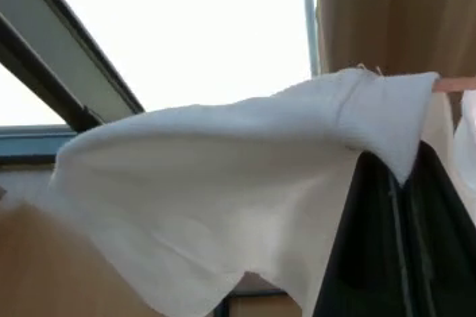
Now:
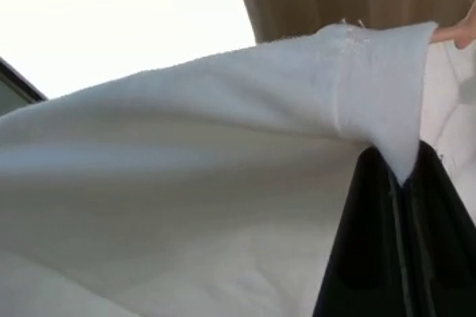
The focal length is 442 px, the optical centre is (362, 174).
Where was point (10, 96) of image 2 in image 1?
[48, 20]
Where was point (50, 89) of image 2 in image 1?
[87, 21]
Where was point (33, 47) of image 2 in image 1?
out of view
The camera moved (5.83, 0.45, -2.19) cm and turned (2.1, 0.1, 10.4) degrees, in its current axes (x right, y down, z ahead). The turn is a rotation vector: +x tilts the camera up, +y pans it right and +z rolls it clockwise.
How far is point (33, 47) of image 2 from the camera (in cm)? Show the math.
In image 1: out of view, so can't triangulate
Estimated depth ~ 97.3 cm
